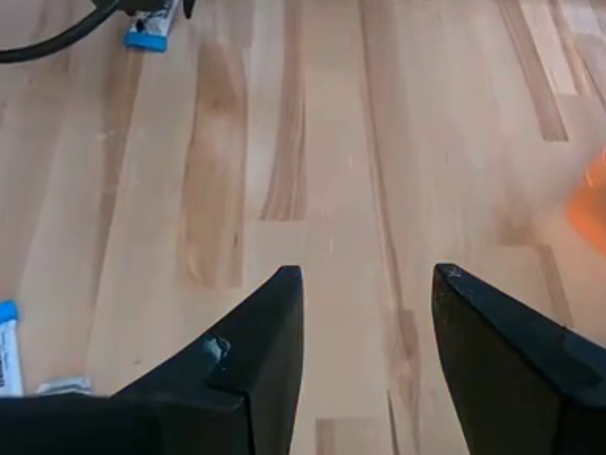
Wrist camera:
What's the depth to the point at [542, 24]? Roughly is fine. The point at [542, 24] sits 48 cm from the camera.
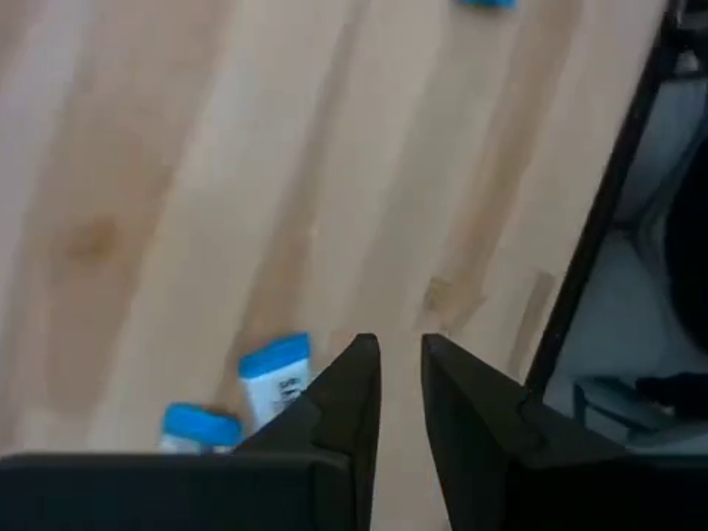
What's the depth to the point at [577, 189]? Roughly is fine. The point at [577, 189] sits 29 cm from the camera.
